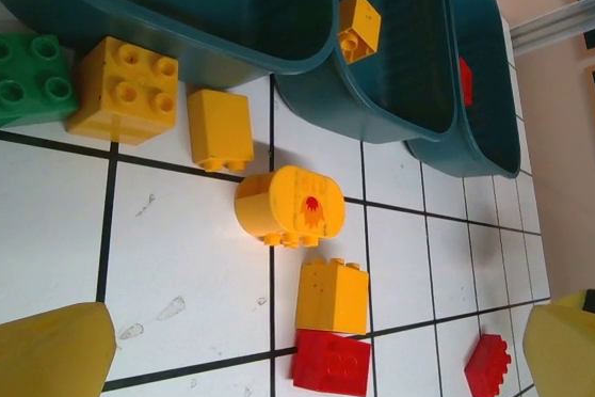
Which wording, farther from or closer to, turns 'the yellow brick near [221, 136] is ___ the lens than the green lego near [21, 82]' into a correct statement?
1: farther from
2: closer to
1: farther from

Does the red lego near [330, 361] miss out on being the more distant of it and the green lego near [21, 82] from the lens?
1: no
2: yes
1: no

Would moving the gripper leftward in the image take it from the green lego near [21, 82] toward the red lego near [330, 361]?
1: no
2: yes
1: no

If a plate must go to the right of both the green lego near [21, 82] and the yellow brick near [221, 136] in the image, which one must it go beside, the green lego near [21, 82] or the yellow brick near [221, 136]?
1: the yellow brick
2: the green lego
1: the yellow brick

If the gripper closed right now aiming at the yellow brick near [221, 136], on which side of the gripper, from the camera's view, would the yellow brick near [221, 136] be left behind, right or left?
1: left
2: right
1: left

